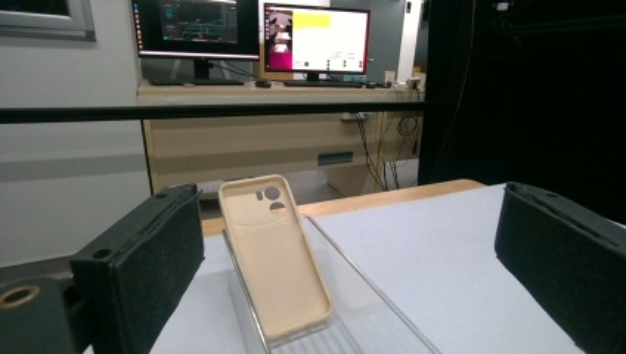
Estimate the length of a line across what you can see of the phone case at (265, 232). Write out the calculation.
Real size ≈ 16.9 cm
Opposite edges: (246, 180), (300, 328)
Size in pixels = √((300 − 246)² + (328 − 180)²) = 158 px
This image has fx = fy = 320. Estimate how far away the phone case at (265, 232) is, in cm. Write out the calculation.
Depth = focal length × real size ÷ size in pixels = 320 × 16.9 ÷ 158 = 34.2 cm
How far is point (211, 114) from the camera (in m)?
1.111
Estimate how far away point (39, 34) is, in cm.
106.6
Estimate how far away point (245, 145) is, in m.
1.530
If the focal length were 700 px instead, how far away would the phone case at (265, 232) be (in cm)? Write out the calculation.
Depth = focal length × real size ÷ size in pixels = 700 × 16.9 ÷ 158 = 74.9 cm
